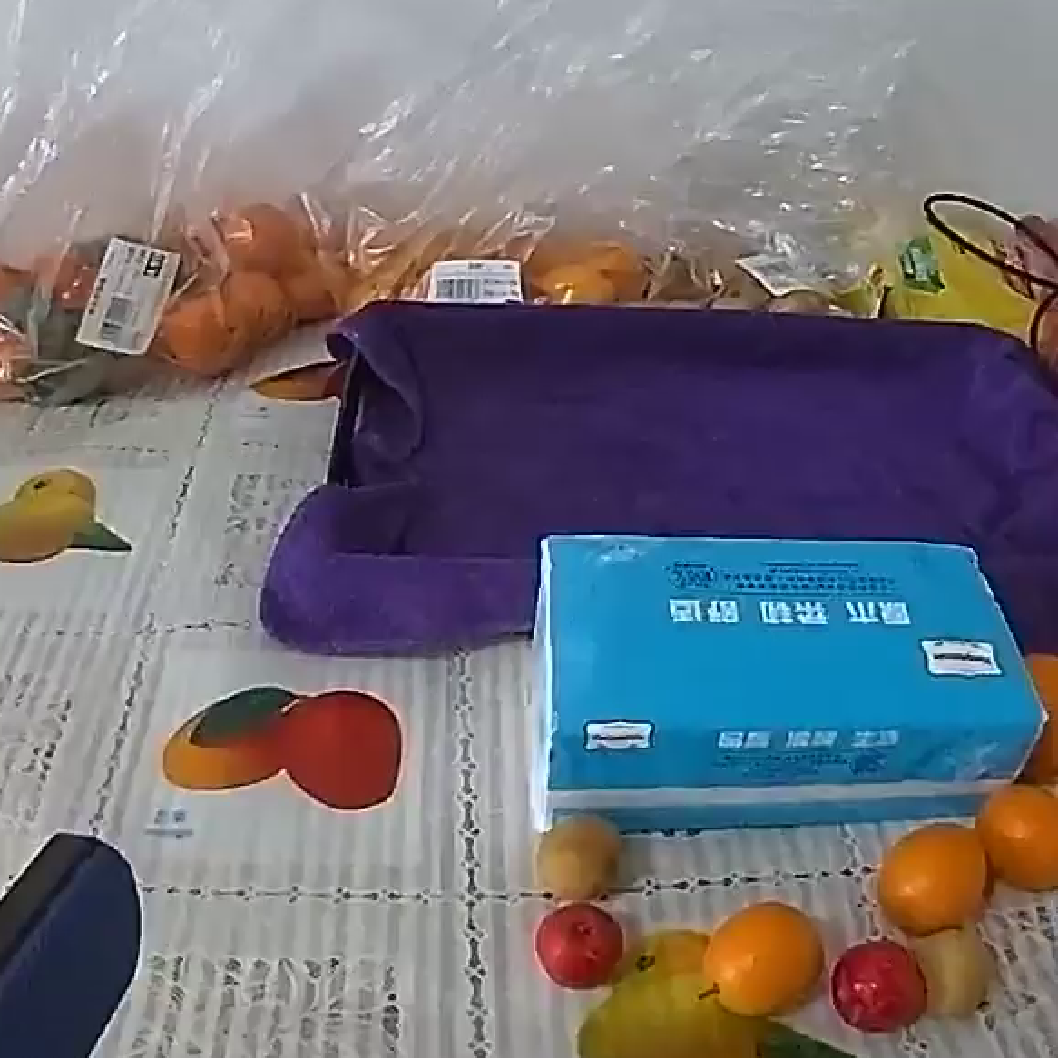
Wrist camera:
Q1. Between the purple towel at (490, 434) and the red apple-like fruit at (882, 991), which is further from where the shot was taken? Reply in plain English.
A1. Looks like the purple towel.

Q2. What would you say the width of the blue tissue pack at (712, 679) is? Reply in plain English.
A2. Approximately 9.2 centimeters.

